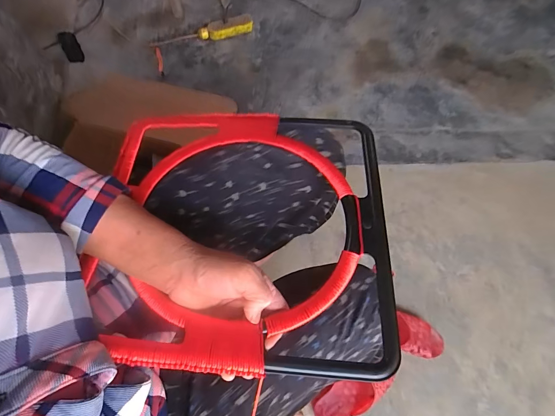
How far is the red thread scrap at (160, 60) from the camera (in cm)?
114.2
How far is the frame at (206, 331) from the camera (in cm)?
35.5
